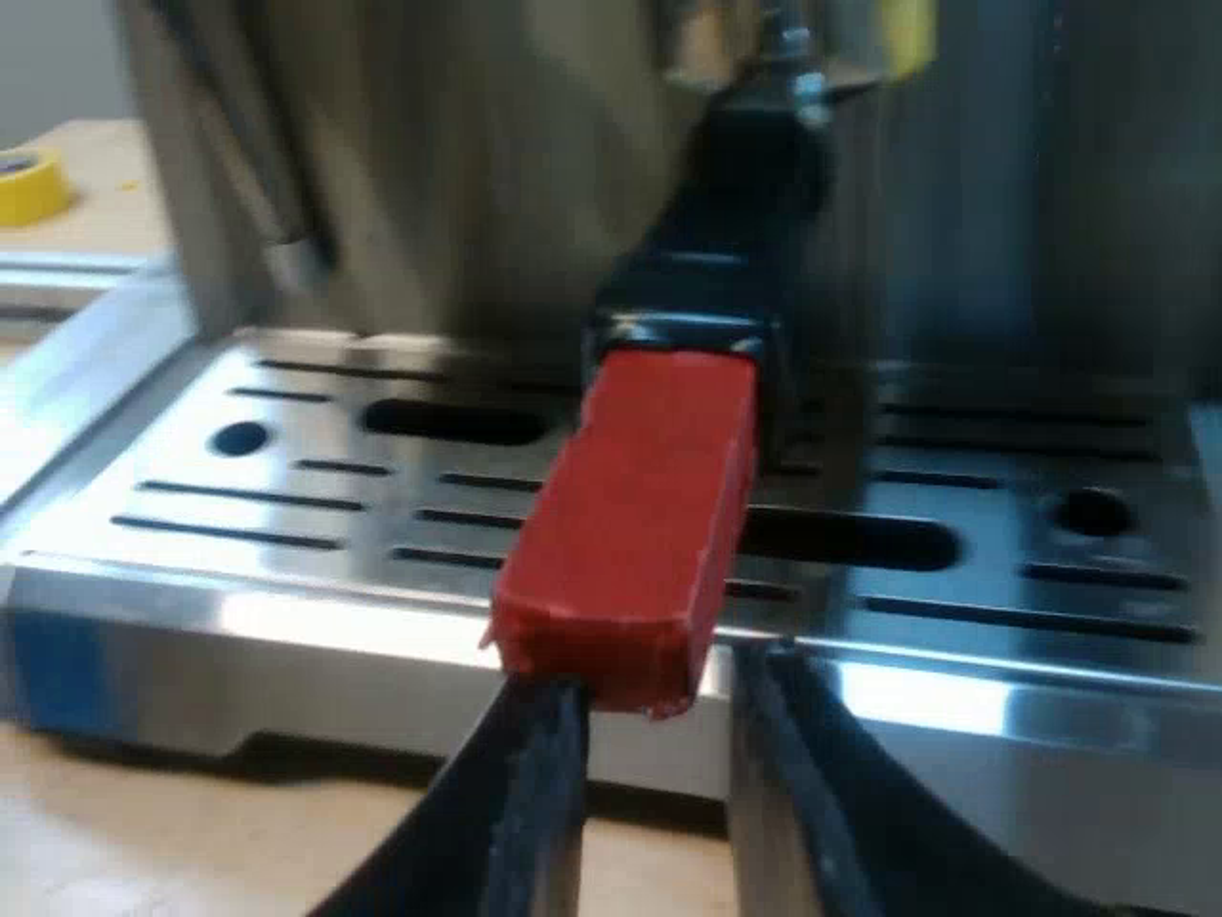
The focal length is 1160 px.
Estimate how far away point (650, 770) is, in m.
0.253
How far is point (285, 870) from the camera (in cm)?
27.4
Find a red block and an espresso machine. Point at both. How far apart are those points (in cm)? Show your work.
Red block: pixel (608, 591), depth ≈ 13.1 cm
Espresso machine: pixel (281, 449), depth ≈ 31.8 cm
Gap across the image ≈ 9.4 cm
Depth gap = 31.8 − 13.1 = 18.7 cm
Straight-line distance = √(gap across the image² + depth gap²) = √(9.4² + 18.7²) = 20.9 cm
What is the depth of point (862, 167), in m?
0.297
